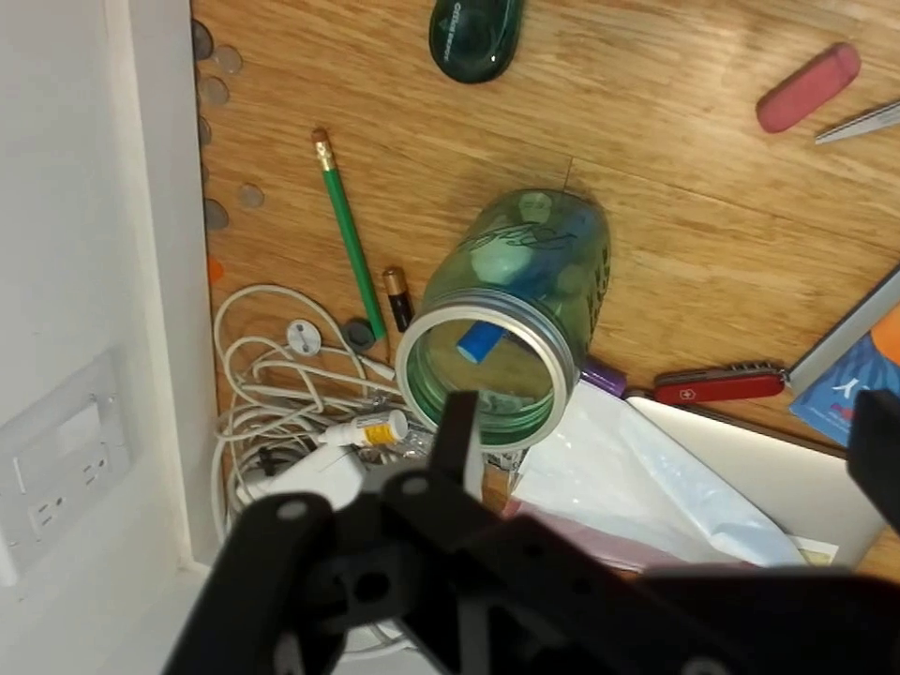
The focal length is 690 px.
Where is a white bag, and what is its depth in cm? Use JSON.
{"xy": [643, 469], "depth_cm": 51.4}
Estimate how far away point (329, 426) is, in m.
0.565
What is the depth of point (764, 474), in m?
0.509
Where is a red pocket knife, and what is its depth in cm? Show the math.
Pixel: (723, 384)
Opposite edges: (650, 390), (788, 376)
Size in pixels = √((788 - 650)² + (390 - 376)²) = 139 px
True size ≈ 9.3 cm
Distance = focal length × true size / size in pixels = 690 × 9.3 / 139 = 46.2 cm
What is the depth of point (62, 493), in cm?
47.6
